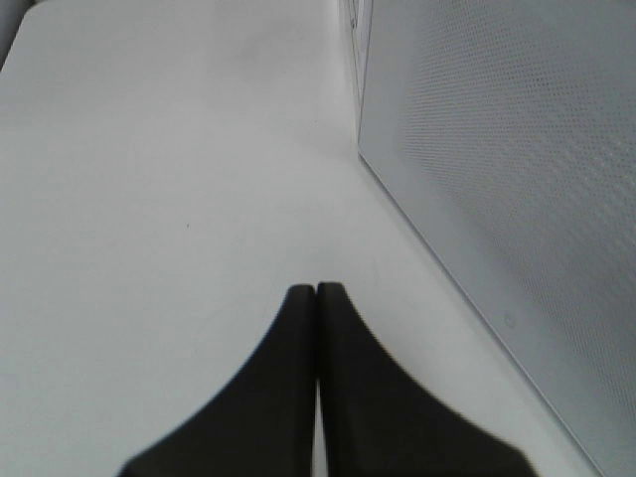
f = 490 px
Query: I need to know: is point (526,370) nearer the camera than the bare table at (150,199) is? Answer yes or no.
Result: Yes
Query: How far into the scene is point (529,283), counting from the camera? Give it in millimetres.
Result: 270mm
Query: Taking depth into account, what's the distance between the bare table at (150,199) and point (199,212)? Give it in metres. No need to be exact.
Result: 0.04m
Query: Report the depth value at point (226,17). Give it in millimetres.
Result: 543mm
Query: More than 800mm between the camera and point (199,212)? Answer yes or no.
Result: No
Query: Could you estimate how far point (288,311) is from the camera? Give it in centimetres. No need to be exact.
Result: 10cm
